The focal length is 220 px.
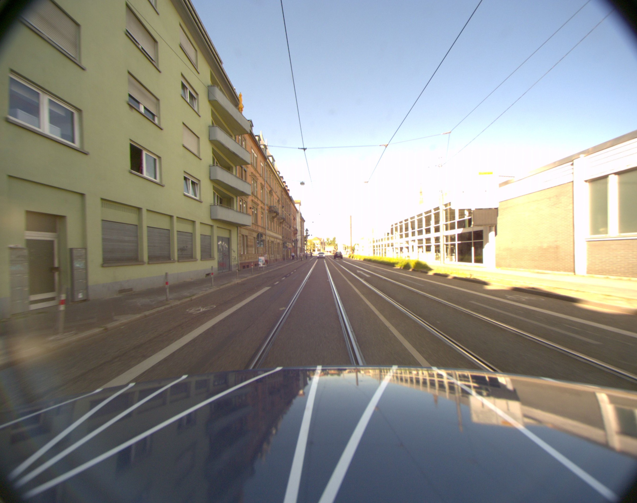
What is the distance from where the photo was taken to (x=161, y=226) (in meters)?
11.0

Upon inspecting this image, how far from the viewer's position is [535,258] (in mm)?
12988

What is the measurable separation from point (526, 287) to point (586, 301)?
2385mm

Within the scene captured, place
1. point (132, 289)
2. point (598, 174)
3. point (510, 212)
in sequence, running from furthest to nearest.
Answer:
1. point (510, 212)
2. point (598, 174)
3. point (132, 289)

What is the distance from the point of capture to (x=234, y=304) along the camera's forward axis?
7.57 m

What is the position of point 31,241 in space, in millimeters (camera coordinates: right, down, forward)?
(-7991, -337, 6192)

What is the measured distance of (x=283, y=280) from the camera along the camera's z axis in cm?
1363

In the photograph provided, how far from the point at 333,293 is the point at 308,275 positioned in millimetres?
6748

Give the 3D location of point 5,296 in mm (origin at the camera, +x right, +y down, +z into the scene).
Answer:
(-7624, 1024, 5432)

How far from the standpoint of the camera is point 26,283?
5.84 meters

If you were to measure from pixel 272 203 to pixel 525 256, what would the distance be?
3040cm

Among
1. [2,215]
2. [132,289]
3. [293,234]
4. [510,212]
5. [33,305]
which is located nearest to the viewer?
[2,215]

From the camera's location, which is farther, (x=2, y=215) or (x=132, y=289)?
(x=132, y=289)

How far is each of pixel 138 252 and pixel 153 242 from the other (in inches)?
43.5

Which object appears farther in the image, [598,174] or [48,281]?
[598,174]

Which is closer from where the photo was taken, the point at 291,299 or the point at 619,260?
the point at 291,299

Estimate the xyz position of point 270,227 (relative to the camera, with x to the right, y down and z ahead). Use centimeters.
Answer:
(-734, -406, 3364)

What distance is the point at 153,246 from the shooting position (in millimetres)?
10498

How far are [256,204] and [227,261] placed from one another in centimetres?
998

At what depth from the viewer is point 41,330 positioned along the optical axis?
5.13 metres

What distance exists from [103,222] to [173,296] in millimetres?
3581

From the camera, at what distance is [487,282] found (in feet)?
35.8

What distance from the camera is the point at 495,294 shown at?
8148 mm
